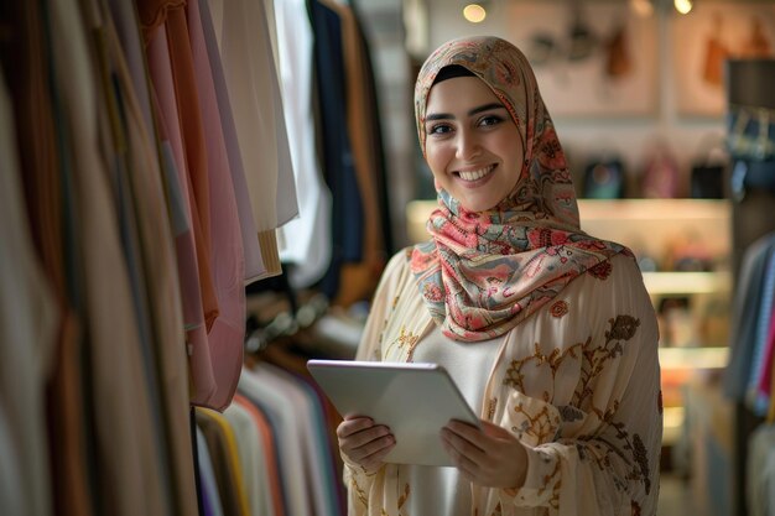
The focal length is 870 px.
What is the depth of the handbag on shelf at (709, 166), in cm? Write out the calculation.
Edge pixels: (710, 133), (708, 199)
Actual size ≈ 31.7 cm
Size in pixels = sqrt((710 - 708)^2 + (199 - 133)^2) = 66 px
Depth = focal length * actual size / size in pixels = 870 * 31.7 / 66 = 417.9 cm
